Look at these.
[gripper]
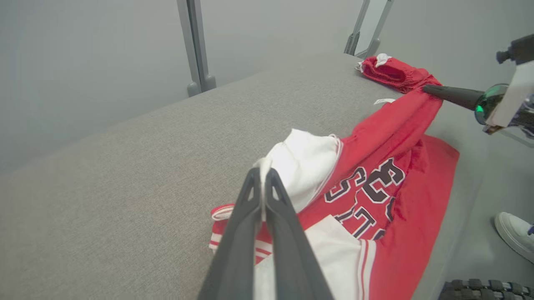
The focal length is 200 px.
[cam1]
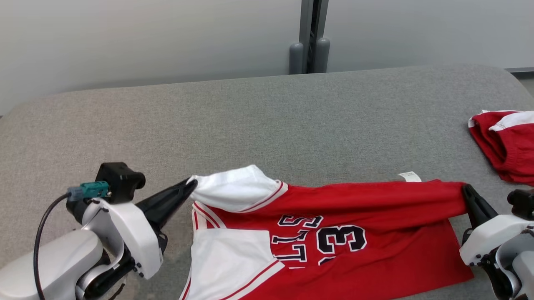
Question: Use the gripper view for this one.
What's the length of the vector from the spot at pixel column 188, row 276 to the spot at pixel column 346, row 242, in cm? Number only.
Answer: 16.3

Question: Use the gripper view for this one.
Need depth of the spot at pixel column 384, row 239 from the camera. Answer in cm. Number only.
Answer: 22.4

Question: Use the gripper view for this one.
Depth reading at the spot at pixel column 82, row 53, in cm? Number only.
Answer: 42.3

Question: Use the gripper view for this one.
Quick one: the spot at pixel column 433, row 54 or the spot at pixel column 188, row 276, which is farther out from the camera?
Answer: spot at pixel column 433, row 54

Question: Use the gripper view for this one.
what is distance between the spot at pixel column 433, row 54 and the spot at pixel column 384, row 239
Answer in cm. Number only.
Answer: 102.1

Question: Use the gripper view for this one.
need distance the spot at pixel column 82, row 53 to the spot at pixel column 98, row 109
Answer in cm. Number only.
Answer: 13.6

